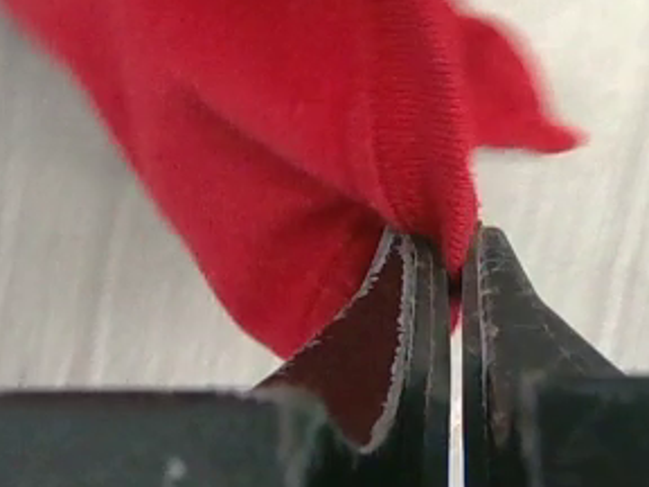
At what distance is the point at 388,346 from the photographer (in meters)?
0.092

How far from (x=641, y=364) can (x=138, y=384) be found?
0.654 feet

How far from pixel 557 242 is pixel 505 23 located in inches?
3.54

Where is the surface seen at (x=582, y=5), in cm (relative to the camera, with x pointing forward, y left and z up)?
(32.7, -10.0, 9.2)

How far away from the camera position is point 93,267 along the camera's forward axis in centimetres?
34.3

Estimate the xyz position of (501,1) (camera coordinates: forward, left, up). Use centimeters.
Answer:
(32.6, -6.7, 9.2)

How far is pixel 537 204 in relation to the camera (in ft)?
1.131

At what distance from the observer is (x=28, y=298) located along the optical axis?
34.4 cm

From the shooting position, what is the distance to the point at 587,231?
348 mm

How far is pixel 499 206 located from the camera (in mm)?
344

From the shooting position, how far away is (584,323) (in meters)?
0.357

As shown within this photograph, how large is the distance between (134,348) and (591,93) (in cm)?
19.9

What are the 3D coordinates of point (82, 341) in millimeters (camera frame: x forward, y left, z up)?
(349, 87, -34)

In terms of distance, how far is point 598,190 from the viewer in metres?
0.344

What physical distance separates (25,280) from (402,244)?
0.244 m

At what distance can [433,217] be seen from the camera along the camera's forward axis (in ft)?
0.429
